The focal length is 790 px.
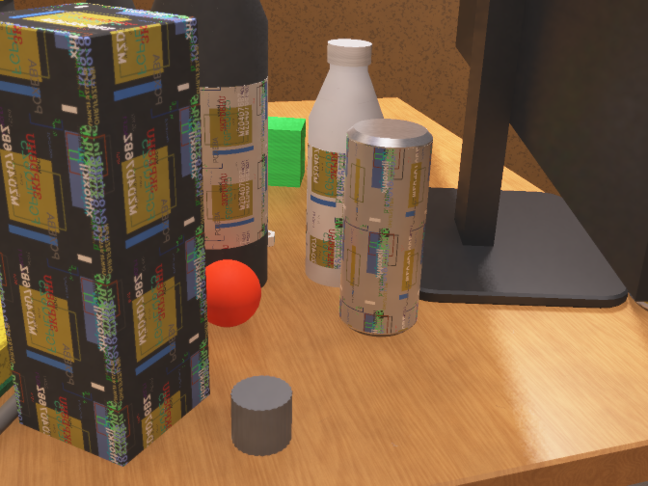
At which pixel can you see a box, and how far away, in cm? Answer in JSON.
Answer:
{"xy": [94, 216], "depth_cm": 34.1}

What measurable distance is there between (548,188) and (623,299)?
7.571ft

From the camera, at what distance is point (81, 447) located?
0.405 m

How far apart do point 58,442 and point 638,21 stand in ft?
1.135

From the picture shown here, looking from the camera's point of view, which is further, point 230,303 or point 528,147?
point 528,147

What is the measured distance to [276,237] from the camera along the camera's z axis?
0.658m

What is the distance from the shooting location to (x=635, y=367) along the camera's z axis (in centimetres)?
48.8

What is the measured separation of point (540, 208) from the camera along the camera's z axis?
0.711 metres

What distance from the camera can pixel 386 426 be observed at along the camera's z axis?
0.428 meters

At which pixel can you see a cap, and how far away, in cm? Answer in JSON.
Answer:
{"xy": [261, 415], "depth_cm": 39.3}

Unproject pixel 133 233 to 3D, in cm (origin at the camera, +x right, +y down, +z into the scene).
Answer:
(-8.6, -0.4, 36.1)

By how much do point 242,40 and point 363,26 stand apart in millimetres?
2338

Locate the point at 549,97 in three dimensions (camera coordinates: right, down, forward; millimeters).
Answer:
(140, -90, 484)

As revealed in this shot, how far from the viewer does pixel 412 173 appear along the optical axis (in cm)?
46.8

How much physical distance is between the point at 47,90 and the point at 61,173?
3.5 cm

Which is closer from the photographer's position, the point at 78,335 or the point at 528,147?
the point at 78,335

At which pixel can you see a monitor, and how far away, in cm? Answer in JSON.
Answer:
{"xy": [586, 134], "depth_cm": 40.7}

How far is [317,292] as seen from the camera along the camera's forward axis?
0.570m

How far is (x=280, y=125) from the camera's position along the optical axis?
0.761 meters
